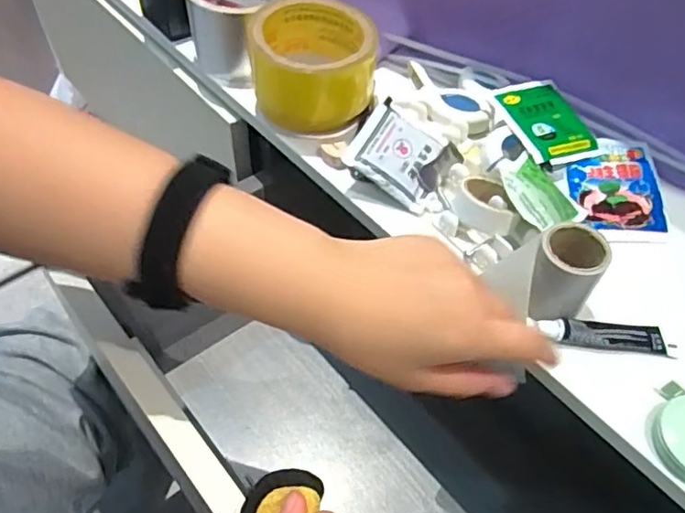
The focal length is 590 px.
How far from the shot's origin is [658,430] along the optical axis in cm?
31.0

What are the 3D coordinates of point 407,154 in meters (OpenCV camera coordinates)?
(0.046, -0.072, 0.424)

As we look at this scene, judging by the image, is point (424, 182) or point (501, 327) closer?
point (501, 327)

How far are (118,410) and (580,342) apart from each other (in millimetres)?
453

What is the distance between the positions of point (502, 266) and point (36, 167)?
0.836 feet

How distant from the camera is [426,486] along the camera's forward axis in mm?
490

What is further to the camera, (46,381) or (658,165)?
(46,381)

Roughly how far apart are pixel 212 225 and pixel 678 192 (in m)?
0.351

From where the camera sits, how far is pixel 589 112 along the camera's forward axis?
1.542 feet

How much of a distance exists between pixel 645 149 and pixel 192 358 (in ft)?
1.410

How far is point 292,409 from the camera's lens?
0.535 meters

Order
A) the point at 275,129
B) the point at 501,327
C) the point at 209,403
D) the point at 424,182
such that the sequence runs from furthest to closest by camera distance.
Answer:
1. the point at 209,403
2. the point at 275,129
3. the point at 424,182
4. the point at 501,327

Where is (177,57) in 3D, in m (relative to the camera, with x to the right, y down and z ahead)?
(-0.146, -0.175, 0.536)

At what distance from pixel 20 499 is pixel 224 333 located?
0.735 feet

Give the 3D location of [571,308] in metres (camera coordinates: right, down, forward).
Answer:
(0.140, 0.032, 0.355)

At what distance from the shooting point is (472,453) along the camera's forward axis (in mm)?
508

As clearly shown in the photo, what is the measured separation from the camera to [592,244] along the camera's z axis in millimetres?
345

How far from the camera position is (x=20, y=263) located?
93.4 centimetres

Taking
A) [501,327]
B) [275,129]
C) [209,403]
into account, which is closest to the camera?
[501,327]

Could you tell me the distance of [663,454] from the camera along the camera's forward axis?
305 mm

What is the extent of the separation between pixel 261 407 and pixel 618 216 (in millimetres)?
341

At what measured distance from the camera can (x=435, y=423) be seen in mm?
523

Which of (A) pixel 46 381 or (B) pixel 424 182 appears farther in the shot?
(A) pixel 46 381
